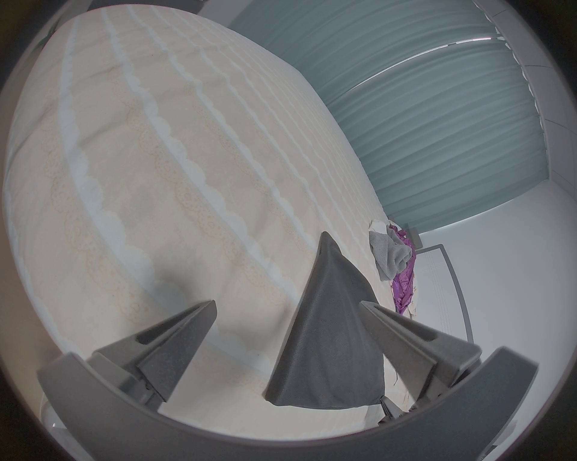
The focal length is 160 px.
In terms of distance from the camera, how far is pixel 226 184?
0.449ft

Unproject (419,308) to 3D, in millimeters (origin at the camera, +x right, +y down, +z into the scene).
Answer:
(1004, 592, 894)

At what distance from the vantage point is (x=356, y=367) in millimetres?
181

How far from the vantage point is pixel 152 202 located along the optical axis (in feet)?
0.28

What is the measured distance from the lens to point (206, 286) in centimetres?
9.8

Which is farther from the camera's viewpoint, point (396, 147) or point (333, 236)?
point (396, 147)

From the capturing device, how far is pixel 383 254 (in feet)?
1.45

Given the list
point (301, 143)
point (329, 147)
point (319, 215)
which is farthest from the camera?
point (329, 147)

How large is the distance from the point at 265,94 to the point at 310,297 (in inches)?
14.81

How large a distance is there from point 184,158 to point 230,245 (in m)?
0.09

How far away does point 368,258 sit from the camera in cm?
39.9

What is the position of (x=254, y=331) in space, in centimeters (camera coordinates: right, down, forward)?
(-2.7, 8.2, 11.2)

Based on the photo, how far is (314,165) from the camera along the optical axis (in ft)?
1.02

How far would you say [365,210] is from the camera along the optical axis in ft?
1.86

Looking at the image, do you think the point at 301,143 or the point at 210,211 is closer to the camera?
the point at 210,211

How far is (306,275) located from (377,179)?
1623mm

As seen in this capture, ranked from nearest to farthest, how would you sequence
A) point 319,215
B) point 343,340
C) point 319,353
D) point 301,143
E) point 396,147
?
point 319,353 < point 343,340 < point 319,215 < point 301,143 < point 396,147

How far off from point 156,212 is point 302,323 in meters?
0.16

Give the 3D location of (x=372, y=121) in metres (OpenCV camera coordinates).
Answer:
(0.765, -0.989, 1.125)

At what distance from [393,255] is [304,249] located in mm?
397

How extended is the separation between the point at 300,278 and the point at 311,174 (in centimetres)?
19.5

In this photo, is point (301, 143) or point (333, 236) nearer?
point (333, 236)

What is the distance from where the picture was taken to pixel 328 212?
0.932 ft
